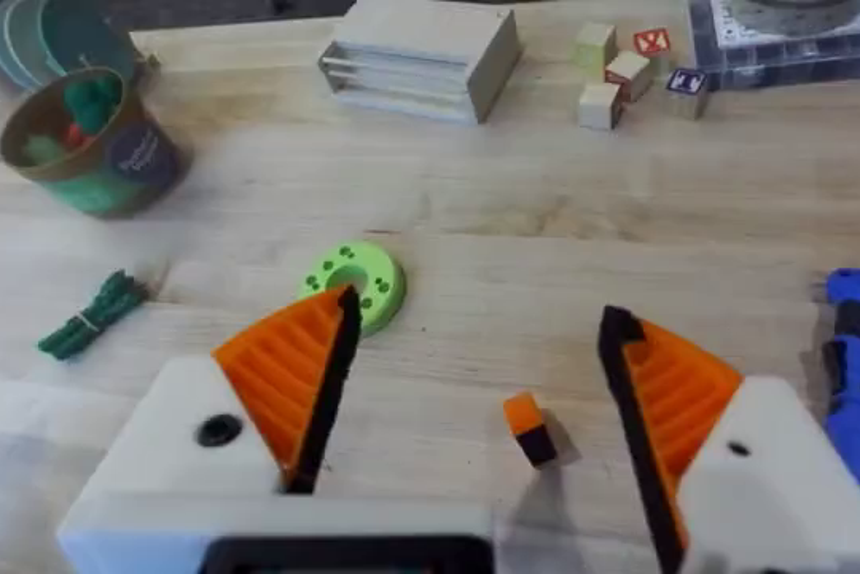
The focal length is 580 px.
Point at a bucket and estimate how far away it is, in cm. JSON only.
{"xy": [96, 141], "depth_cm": 53.9}
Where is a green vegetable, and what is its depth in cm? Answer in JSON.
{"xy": [93, 313], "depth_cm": 53.5}
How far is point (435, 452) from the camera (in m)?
0.420
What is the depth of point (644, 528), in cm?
36.6
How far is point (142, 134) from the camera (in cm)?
58.5
